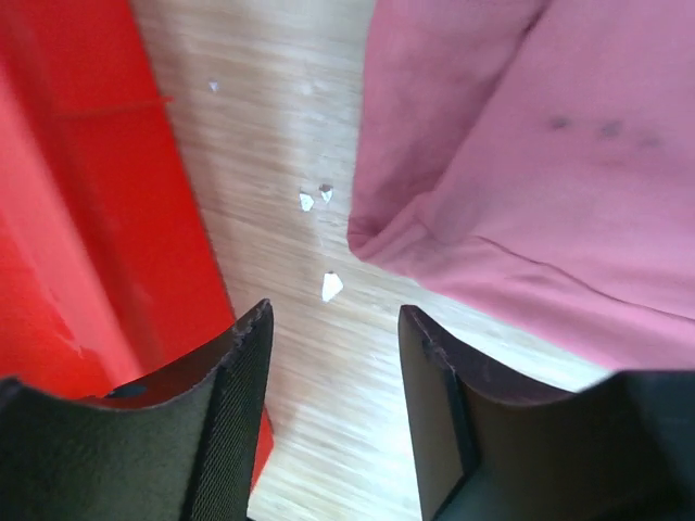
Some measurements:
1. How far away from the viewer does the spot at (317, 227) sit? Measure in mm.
186 mm
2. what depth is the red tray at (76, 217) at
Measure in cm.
12.6 cm
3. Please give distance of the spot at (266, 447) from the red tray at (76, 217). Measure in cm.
17.5 cm
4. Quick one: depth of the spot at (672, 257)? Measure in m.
0.144 m
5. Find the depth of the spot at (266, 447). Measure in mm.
247 mm
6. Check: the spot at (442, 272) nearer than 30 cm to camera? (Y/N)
Y
